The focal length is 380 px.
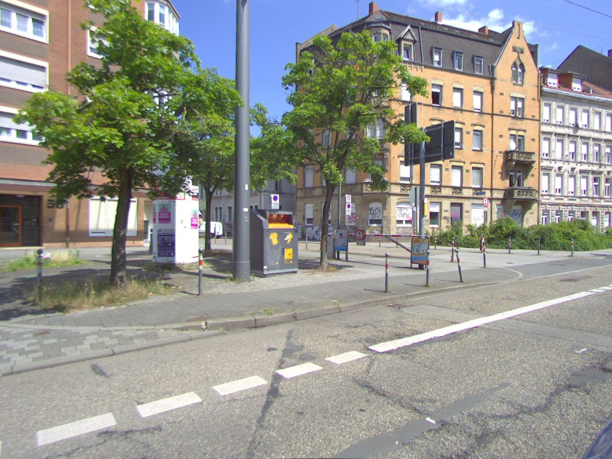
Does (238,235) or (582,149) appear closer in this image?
(238,235)

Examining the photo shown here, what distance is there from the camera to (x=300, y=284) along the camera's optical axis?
9498 millimetres

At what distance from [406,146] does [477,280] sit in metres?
5.85

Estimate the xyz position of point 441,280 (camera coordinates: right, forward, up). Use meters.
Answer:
(3.81, 10.47, -1.36)

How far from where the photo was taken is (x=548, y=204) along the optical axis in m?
36.9

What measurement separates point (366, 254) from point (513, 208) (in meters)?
24.4

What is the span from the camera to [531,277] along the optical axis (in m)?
11.5

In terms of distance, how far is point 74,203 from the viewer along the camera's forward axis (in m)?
22.0

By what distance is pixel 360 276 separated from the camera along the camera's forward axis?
10.8 m

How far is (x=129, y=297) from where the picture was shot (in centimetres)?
761

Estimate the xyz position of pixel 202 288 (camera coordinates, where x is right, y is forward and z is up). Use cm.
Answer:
(-235, 874, -129)

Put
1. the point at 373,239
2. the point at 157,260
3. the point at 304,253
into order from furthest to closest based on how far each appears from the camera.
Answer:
1. the point at 373,239
2. the point at 304,253
3. the point at 157,260

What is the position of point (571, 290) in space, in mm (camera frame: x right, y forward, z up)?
(6471, 9018, -1441)

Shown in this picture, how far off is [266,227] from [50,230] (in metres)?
17.0

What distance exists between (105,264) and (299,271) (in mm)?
6853

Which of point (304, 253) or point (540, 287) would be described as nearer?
point (540, 287)

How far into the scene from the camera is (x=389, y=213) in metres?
31.6

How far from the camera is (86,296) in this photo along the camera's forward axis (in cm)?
719

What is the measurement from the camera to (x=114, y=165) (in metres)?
6.65

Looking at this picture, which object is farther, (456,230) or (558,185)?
(558,185)

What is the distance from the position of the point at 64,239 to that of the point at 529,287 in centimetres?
2276

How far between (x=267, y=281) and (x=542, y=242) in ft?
67.4

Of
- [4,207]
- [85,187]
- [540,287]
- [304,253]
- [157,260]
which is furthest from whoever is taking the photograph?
[4,207]
